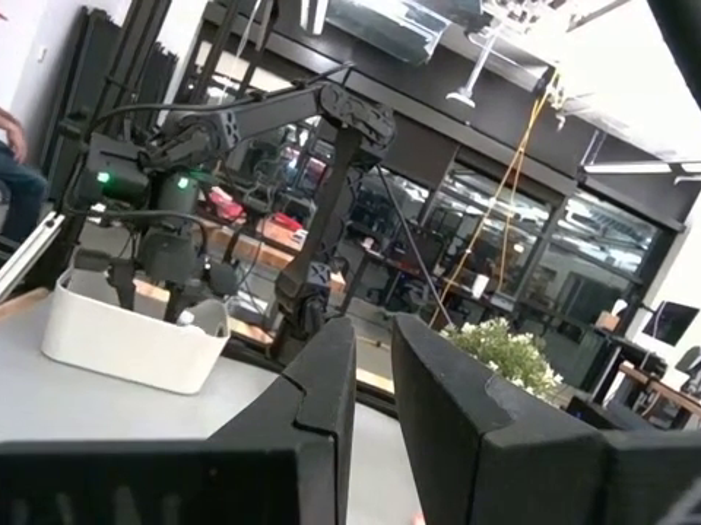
Checking: how far is the spot at pixel <443, 407> from my camera right now? Tell me briefly.
Answer: About 0.07 meters from the camera.
I need to know: is the spot at pixel <117, 94> nearer the camera than the spot at pixel <580, 44> is?
Answer: yes
Which has the lower depth value, the spot at pixel <466, 423> or the spot at pixel <437, 241>? Tell me briefly.
Answer: That's the spot at pixel <466, 423>.
How far into the scene is the spot at pixel <403, 59>, counting from the camera? Tell me briefly.
Answer: 4.19 meters or so.
